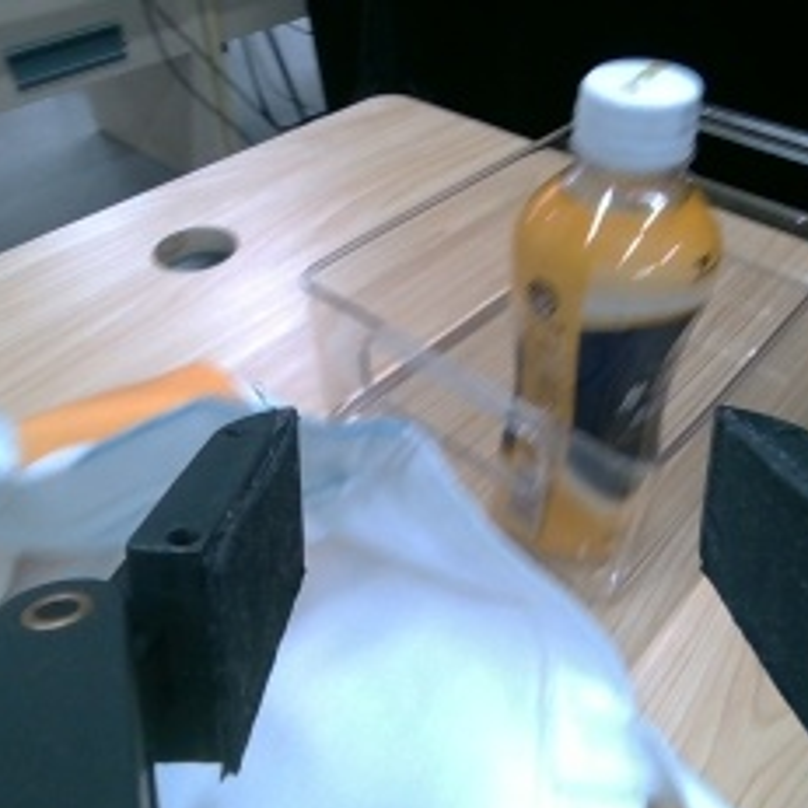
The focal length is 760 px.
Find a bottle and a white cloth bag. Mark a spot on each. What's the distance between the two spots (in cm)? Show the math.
Bottle: pixel (620, 225), depth ≈ 19.7 cm
White cloth bag: pixel (449, 725), depth ≈ 23.4 cm
Offset across the image ≈ 15.1 cm
Depth offset = 23.4 - 19.7 = 3.7 cm
Straight-line distance = √(offset across the image² + depth offset²) = √(15.1² + 3.7²) = 15.5 cm
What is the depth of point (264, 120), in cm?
173.2
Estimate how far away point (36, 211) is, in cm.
168.9
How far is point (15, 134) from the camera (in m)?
1.98
